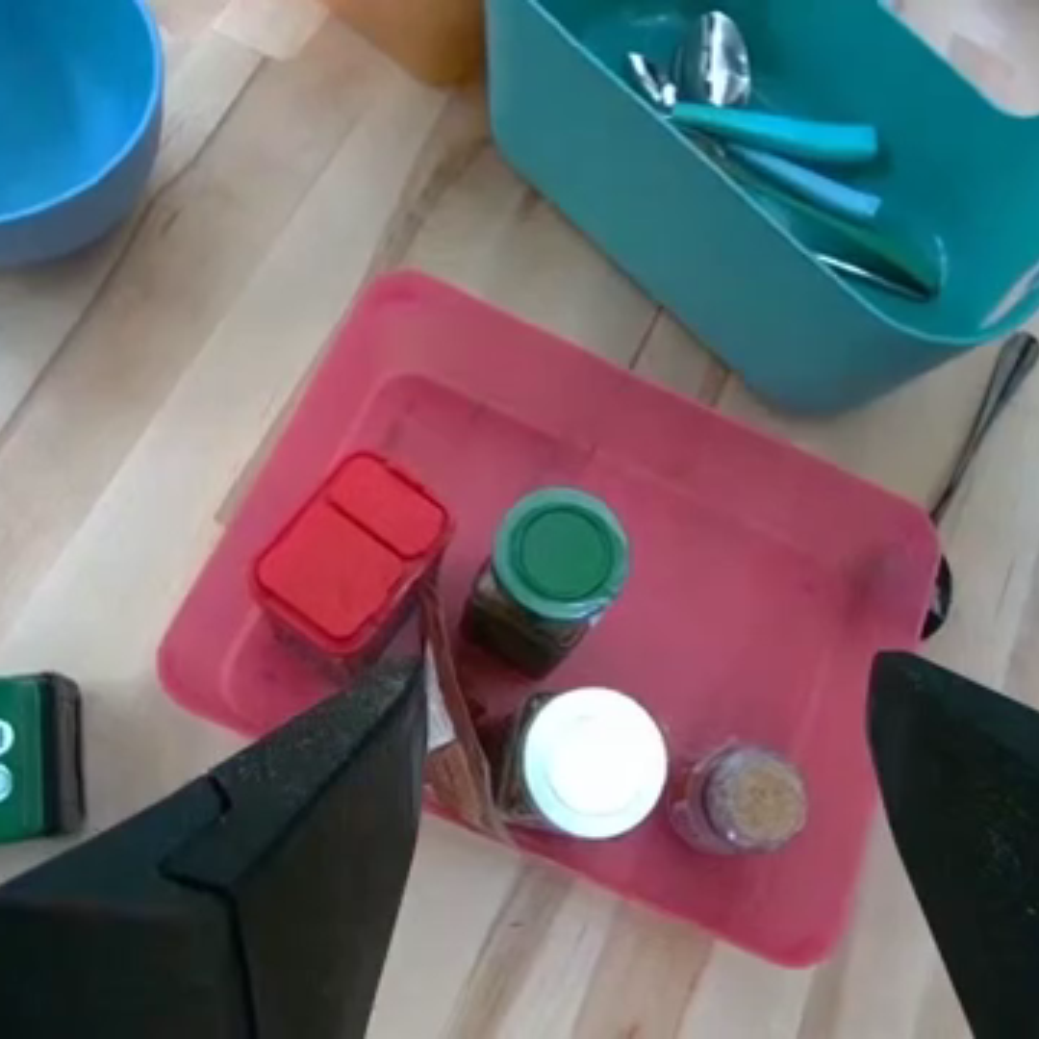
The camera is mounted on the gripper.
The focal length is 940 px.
Starting above the green-lidded jar near [549, 581], does the gripper need to move right in the image to reach the teal handle near [800, 139]?
Yes
After rotating the picture a whole turn, is the green-lidded jar near [549, 581] on the left or right of the teal handle near [800, 139]?
Left
Would the red-lidded container near [344, 564] appear on the left or right if this photo were shown unmirrored?
Left
With the camera held level facing north, which way from centre lies the red-lidded container near [344, 564], east or west?
West
